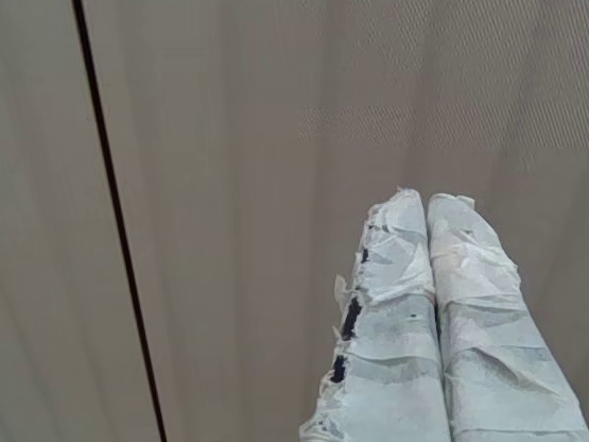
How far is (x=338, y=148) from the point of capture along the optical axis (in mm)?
347

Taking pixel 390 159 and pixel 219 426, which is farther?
pixel 219 426

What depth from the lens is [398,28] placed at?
0.991 ft

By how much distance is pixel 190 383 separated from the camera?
49.3 centimetres

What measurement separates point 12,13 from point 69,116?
0.054 meters

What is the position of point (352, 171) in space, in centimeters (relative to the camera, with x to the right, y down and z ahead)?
(3.1, -2.5, 35.4)

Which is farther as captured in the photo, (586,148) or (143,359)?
(143,359)

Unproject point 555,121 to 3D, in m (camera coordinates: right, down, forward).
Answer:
(0.124, -0.047, 0.317)

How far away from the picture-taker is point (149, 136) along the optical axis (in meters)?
0.361

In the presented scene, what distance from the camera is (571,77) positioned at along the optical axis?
302 mm

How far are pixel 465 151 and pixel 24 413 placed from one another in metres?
0.402

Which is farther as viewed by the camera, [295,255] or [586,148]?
[295,255]

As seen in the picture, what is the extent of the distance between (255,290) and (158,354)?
9.9 cm

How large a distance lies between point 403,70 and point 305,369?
0.229 metres

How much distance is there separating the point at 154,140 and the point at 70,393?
249 mm

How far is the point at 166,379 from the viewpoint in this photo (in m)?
0.495

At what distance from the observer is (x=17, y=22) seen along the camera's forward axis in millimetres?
330

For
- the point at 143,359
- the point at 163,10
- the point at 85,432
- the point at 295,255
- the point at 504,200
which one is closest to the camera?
the point at 163,10

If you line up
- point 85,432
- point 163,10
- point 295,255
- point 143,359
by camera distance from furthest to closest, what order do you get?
point 85,432, point 143,359, point 295,255, point 163,10

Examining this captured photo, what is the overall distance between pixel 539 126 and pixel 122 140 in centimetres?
20.7

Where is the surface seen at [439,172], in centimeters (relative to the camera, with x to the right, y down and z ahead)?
(7.5, -2.5, 34.7)

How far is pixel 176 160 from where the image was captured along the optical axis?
1.207 ft

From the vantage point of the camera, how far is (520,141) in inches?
12.89
